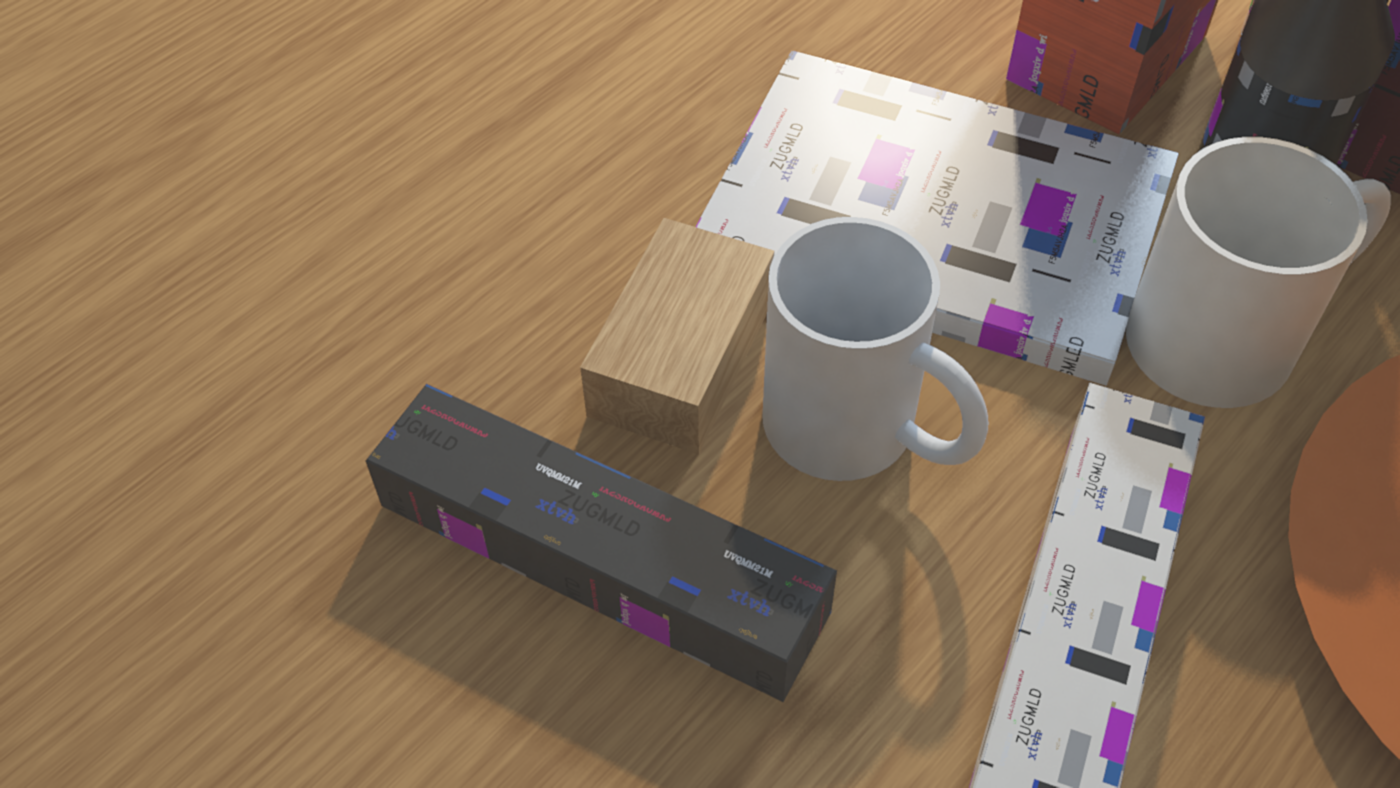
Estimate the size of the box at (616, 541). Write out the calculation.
True size ≈ 19.3 cm
Edge pixels: (389, 431), (816, 639)
Size in the image = sqrt((816 - 389)^2 + (639 - 431)^2) = 475 px
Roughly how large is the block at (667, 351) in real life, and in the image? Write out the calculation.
True size ≈ 9.9 cm
Edge pixels: (630, 430), (723, 236)
Size in the image = sqrt((723 - 630)^2 + (430 - 236)^2) = 215 px
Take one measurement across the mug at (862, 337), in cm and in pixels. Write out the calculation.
True size ≈ 11.1 cm
Edge pixels: (845, 217), (882, 469)
Size in the image = sqrt((882 - 845)^2 + (469 - 217)^2) = 255 px
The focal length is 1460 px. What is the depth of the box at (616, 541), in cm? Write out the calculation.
Depth = focal length * true size / size in the image = 1460 * 19.3 / 475 = 59.3 cm
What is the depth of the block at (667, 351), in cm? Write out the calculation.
Depth = focal length * true size / size in the image = 1460 * 9.9 / 215 = 67.2 cm
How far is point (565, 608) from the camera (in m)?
0.594
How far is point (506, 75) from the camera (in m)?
0.778
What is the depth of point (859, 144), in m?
0.722
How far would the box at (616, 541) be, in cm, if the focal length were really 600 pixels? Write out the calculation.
Depth = focal length * true size / size in the image = 600 * 19.3 / 475 = 24.4 cm
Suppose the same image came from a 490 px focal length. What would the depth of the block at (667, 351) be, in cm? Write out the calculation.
Depth = focal length * true size / size in the image = 490 * 9.9 / 215 = 22.6 cm
